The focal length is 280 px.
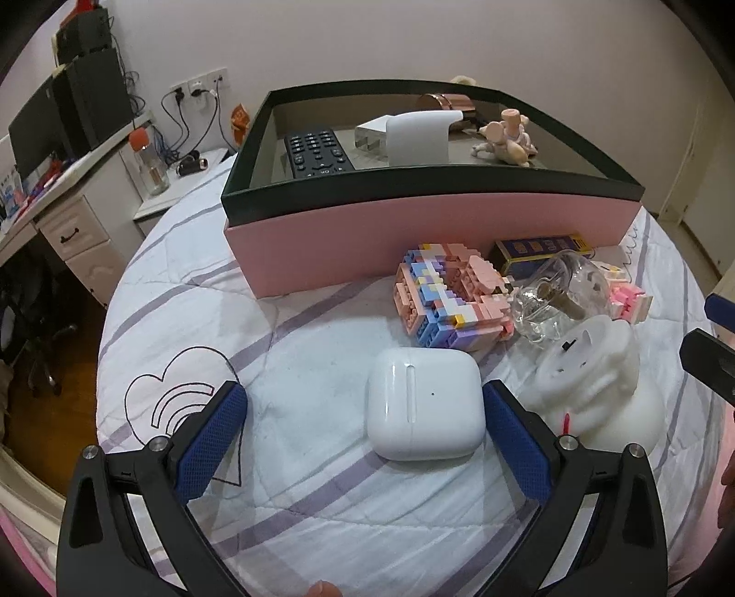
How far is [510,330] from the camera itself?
0.359 ft

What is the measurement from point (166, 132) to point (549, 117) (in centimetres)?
127.2

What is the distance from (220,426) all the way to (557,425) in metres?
0.114

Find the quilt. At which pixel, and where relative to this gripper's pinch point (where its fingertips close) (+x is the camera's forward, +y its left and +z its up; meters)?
(322, 505), offset (-0.051, 0.013, -0.037)

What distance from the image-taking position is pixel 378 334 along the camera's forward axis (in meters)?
0.123

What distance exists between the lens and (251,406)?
10.2cm

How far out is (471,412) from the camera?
0.282ft

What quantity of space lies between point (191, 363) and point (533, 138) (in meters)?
0.362

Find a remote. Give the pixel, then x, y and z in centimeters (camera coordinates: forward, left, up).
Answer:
[317, 154], at (19.4, 3.3, 11.3)

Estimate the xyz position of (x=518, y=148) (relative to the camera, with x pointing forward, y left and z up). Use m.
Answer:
(0.167, -0.120, 0.117)

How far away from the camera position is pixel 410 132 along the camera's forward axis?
0.163m

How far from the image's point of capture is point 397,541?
7.1 centimetres

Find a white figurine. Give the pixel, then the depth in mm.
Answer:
[597,381], 60 mm

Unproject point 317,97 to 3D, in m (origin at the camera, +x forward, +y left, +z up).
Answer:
(0.244, 0.047, 0.220)

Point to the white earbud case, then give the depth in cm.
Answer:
(425, 404), 8.8 cm

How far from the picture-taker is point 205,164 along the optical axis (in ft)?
2.698

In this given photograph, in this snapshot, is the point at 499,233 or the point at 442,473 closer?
the point at 442,473

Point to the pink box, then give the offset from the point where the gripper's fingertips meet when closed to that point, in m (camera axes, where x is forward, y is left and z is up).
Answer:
[432,225], offset (-0.008, -0.033, 0.069)

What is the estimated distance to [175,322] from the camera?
4.94 inches

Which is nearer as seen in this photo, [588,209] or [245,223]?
[245,223]

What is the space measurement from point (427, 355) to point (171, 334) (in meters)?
0.123

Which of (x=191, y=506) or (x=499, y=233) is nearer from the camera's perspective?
(x=191, y=506)

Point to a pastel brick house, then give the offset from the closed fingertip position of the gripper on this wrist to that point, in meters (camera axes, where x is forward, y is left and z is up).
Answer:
(453, 294), offset (-0.022, -0.037, 0.038)
